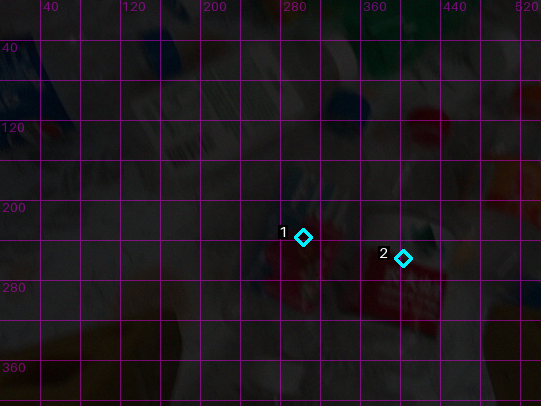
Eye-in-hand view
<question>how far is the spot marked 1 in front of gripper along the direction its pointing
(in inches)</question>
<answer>Approximately 5.0 inches</answer>
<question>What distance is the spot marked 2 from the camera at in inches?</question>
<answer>Approximately 9.4 inches</answer>
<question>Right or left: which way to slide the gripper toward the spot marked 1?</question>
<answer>Left</answer>
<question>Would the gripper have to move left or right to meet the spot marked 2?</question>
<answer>Right</answer>
